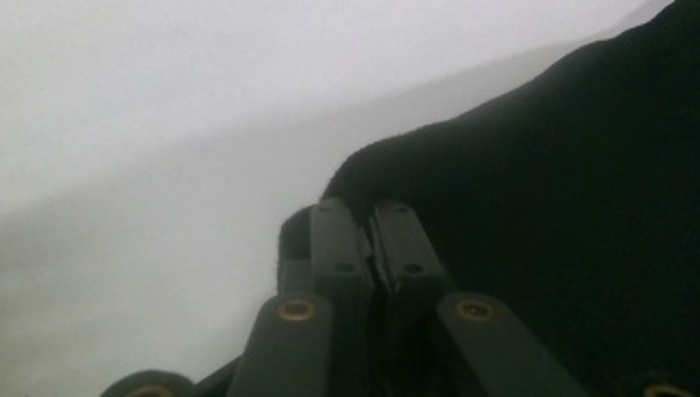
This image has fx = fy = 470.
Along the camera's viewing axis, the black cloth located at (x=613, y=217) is 0.231 metres out.
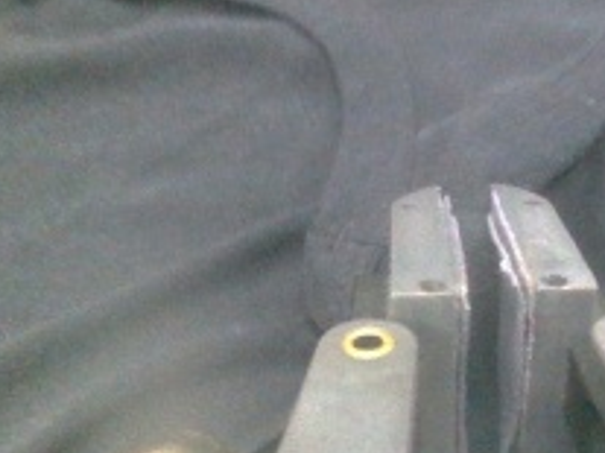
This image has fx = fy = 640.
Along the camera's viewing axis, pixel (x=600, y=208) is 0.099 metres out.
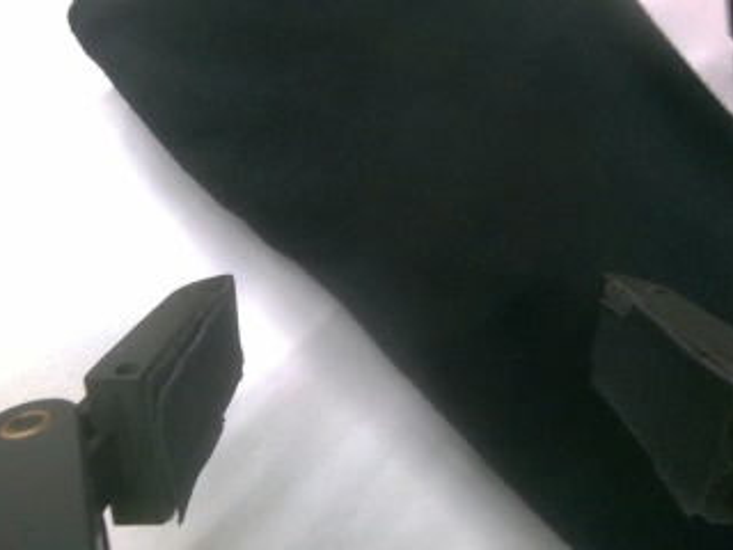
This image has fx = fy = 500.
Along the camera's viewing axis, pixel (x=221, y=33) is 0.143 metres out.
